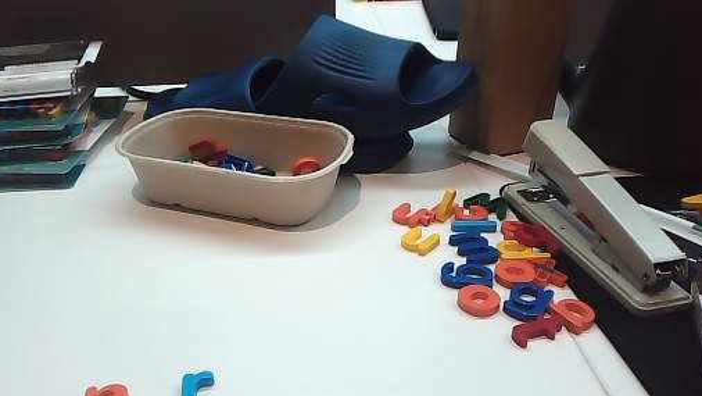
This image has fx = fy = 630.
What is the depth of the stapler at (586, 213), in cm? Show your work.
Actual size ~ 14.4 cm
Opposite edges: (530, 157), (680, 308)
Size in the image = sqrt((680 - 530)**2 + (308 - 157)**2) = 213 px
Depth = focal length * actual size / size in the image = 630 * 14.4 / 213 = 42.6 cm
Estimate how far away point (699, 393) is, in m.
0.31
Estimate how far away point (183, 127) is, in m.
0.57
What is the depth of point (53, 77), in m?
0.60
